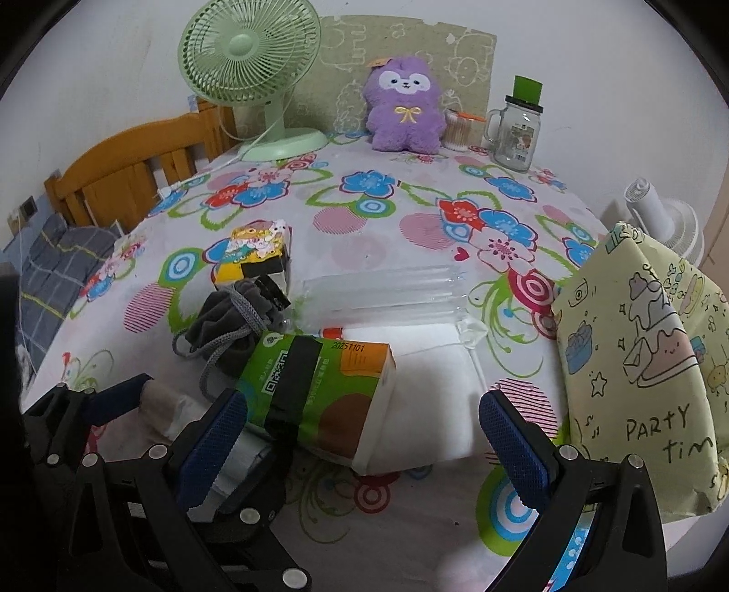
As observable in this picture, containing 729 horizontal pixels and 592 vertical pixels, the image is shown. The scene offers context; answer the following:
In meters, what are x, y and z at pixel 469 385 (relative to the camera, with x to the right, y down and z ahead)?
(0.054, 0.037, 0.132)

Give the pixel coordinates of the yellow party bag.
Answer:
(638, 364)

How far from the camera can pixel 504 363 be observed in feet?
0.546

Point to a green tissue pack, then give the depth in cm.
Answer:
[319, 386], 11.6 cm

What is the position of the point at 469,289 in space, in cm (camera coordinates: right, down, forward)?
(8.4, -1.8, 20.9)

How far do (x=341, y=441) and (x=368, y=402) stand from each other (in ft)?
0.063

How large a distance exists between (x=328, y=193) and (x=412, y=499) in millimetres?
314

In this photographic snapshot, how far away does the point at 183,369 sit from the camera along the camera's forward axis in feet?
0.522

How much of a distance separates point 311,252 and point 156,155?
68.0 centimetres

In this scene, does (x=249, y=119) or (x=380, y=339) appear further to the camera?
(x=249, y=119)

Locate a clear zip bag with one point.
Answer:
(387, 292)

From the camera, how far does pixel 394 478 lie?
0.123 m

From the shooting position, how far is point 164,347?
0.169 metres

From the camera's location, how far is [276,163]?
401 mm

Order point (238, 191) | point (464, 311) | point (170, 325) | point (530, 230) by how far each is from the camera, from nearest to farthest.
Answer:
point (464, 311) < point (170, 325) < point (530, 230) < point (238, 191)

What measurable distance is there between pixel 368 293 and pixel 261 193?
24.7 centimetres

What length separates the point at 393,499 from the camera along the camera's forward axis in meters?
0.116

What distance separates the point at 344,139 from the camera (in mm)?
489

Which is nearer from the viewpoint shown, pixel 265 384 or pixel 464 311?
pixel 265 384

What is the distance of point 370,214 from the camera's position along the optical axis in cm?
28.0
